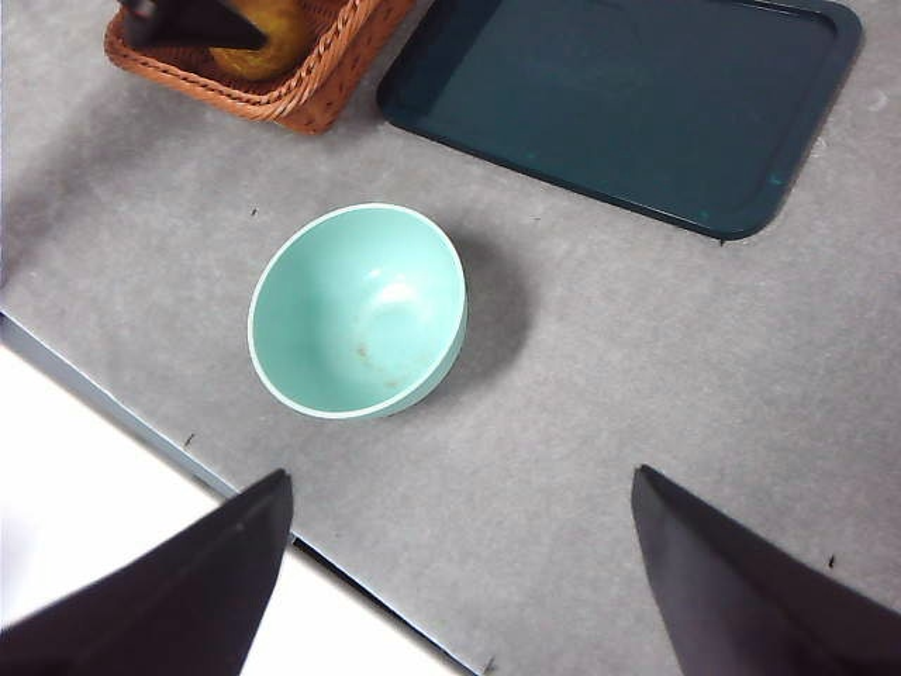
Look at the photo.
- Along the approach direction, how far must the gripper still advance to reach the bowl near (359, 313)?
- ~0.257 m
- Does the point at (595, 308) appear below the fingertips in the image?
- no
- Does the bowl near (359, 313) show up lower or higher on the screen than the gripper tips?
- higher
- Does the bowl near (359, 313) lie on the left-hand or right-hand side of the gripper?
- left
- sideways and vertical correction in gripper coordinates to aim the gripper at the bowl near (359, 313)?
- left: 0.062 m / down: 0.053 m
